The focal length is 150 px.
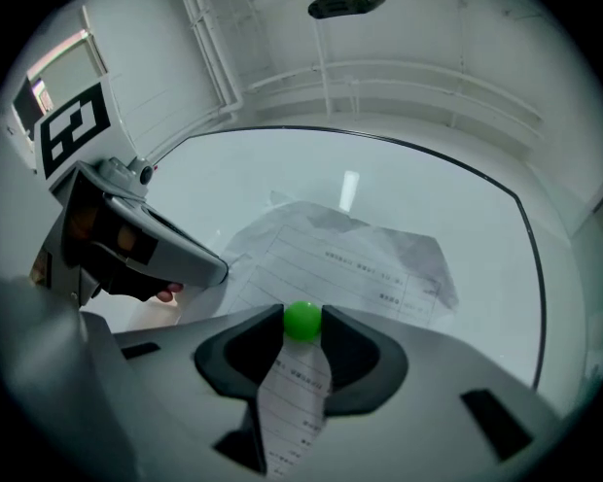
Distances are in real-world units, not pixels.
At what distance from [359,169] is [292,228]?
0.431ft

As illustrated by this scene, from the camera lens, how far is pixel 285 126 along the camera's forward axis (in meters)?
0.30

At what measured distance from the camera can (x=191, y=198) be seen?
227 millimetres

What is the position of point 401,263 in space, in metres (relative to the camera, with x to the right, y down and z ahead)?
(0.087, 0.021, 0.115)

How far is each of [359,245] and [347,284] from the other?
3.9 centimetres

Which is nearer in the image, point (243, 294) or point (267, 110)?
point (243, 294)

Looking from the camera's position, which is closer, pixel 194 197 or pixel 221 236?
pixel 221 236

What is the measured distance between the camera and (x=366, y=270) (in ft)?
0.39

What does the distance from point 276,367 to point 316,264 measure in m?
0.09

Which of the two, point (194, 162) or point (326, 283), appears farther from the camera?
point (194, 162)

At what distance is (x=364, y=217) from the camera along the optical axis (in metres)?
0.15

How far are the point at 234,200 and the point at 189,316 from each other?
0.517 feet

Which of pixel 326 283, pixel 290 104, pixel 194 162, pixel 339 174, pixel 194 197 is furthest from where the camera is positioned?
pixel 290 104

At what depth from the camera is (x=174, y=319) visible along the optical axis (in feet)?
0.40

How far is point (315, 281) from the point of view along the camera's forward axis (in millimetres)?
122

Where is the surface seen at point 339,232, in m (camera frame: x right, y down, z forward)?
(0.038, -0.008, 0.142)

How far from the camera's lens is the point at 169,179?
313 millimetres

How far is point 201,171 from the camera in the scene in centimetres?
27.7

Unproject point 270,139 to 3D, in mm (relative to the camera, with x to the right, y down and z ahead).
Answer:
(-69, -230, 287)

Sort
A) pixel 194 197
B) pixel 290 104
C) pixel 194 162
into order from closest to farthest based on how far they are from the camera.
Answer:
pixel 194 197, pixel 194 162, pixel 290 104

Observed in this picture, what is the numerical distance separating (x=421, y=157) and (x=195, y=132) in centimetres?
215.5

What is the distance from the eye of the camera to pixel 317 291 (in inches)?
4.63

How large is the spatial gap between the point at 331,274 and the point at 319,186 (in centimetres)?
11.5
